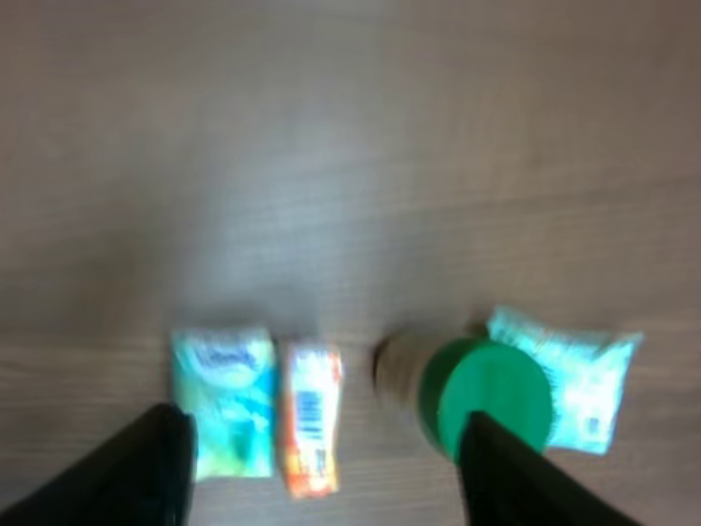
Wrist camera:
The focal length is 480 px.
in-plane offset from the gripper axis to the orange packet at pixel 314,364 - left: 3 mm; down: 74 mm
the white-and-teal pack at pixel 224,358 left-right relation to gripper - left
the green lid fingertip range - 149 mm
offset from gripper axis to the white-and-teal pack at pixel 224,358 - left: 49 mm; down: 76 mm
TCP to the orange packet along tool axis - 117 mm
